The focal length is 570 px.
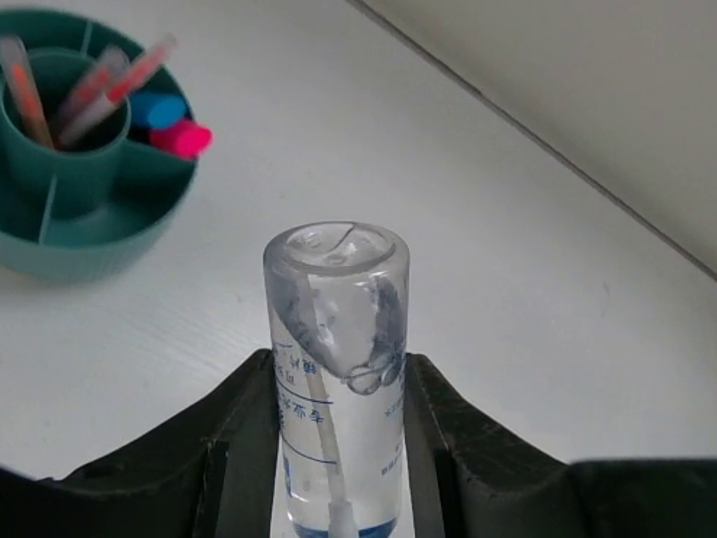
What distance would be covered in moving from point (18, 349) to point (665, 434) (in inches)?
25.60

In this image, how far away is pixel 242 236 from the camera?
0.456 meters

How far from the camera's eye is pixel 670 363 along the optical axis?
67.3 cm

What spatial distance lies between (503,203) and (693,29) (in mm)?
228

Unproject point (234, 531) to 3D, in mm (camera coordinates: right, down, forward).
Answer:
(-20, 43, 90)

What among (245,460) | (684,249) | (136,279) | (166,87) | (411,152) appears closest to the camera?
(245,460)

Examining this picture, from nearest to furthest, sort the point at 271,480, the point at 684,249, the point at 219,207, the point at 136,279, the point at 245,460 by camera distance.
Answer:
the point at 245,460 → the point at 271,480 → the point at 136,279 → the point at 219,207 → the point at 684,249

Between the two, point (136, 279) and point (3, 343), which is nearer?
point (3, 343)

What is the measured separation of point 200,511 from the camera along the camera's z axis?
0.073 meters

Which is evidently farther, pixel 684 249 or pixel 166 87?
pixel 684 249

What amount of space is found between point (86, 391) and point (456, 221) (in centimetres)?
36.5

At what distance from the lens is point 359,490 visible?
0.134 m

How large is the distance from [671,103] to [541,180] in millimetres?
149

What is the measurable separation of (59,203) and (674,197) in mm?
673

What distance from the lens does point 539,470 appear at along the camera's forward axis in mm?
71

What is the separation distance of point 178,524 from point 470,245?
52.6 cm

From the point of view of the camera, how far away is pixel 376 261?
0.118 meters

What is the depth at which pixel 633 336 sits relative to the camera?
2.147 ft

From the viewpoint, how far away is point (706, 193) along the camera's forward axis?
67.5 centimetres

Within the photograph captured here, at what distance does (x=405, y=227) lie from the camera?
0.537 metres

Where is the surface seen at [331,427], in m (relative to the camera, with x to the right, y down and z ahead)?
(-0.006, 0.036, 0.125)

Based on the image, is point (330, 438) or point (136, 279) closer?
point (330, 438)

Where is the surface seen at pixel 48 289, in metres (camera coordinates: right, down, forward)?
(-0.208, 0.014, 0.380)
